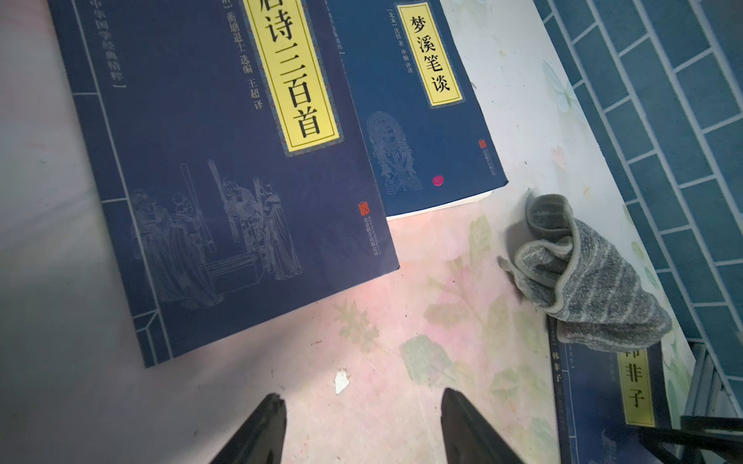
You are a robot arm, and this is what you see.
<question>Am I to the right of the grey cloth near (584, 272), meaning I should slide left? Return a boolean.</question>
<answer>False</answer>
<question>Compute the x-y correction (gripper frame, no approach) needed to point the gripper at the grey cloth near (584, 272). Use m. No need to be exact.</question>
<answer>The gripper should go 0.18 m to the right and 0.03 m down.</answer>
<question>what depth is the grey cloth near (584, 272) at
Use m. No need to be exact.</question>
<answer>Looks like 0.22 m.</answer>
